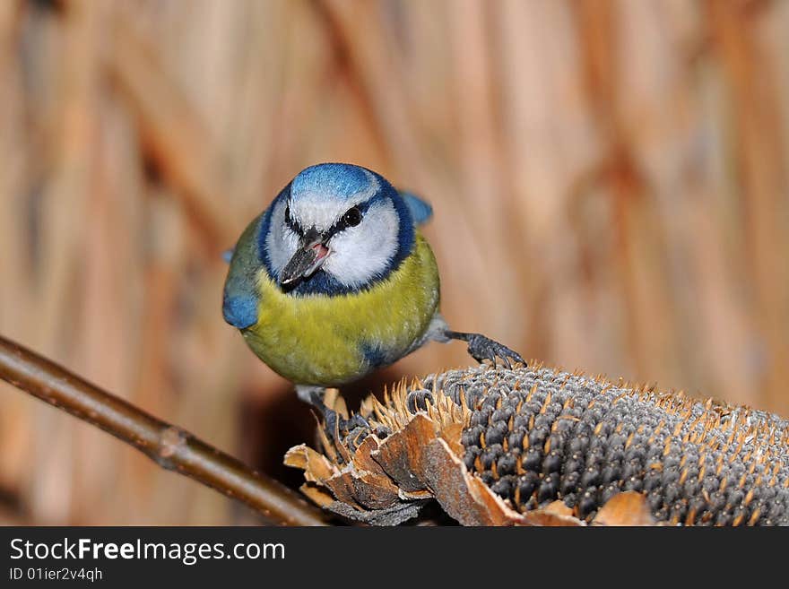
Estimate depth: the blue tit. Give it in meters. 0.299 metres
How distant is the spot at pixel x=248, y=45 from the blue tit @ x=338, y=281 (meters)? 0.125 metres
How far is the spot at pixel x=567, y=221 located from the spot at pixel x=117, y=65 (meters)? 0.141 metres
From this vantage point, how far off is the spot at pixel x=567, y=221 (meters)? 0.428 metres
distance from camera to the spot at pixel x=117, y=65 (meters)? 0.387 metres
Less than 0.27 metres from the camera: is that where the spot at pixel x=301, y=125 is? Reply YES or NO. NO
